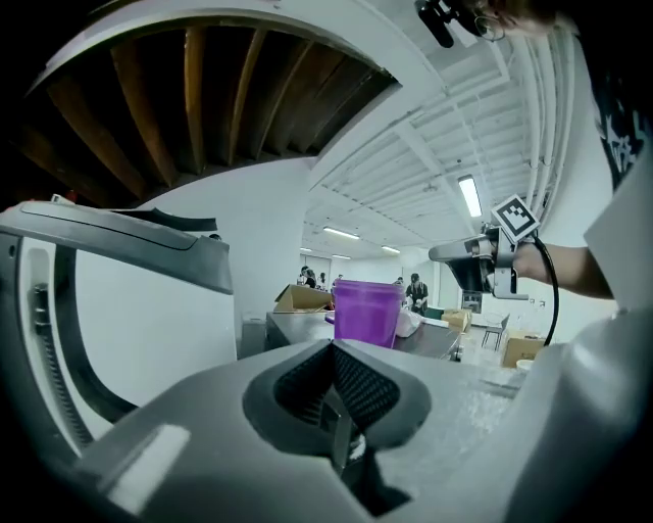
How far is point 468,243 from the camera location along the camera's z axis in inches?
7.66

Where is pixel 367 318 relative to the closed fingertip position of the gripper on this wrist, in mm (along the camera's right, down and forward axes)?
(67, 51, 165)

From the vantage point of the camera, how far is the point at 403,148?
1.491m

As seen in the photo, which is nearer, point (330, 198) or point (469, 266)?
point (469, 266)

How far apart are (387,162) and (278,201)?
1520 mm

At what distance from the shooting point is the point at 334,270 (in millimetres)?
5106

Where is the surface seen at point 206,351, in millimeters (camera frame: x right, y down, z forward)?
(-200, 147, 194)

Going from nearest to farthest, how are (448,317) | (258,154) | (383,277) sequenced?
1. (258,154)
2. (448,317)
3. (383,277)

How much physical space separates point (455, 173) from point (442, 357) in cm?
235.3

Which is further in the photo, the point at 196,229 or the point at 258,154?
the point at 258,154

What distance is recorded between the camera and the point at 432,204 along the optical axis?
8.245ft

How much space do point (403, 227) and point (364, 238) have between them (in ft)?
4.337

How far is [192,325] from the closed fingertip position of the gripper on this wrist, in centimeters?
22.8

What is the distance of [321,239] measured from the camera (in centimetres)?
468.8

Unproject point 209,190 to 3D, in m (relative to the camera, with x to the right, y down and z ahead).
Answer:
(-1.052, -0.646, 1.101)

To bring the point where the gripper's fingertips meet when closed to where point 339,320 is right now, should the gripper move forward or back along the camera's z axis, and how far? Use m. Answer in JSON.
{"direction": "forward", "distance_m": 0.197}

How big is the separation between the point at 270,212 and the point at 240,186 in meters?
0.399

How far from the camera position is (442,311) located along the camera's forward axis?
4.028 metres

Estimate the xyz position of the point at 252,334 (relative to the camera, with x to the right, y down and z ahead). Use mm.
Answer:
(-519, 495, 945)

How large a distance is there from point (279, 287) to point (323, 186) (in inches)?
75.16

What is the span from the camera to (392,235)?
171.32 inches

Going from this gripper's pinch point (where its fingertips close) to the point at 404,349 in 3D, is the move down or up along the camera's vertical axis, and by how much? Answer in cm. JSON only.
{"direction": "down", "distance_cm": 16.6}

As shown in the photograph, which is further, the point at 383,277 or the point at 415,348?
the point at 383,277

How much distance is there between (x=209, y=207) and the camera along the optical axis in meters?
1.122

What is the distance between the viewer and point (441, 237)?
3968 millimetres

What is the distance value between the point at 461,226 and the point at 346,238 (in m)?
3.244

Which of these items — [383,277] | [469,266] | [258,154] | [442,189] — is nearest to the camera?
[469,266]
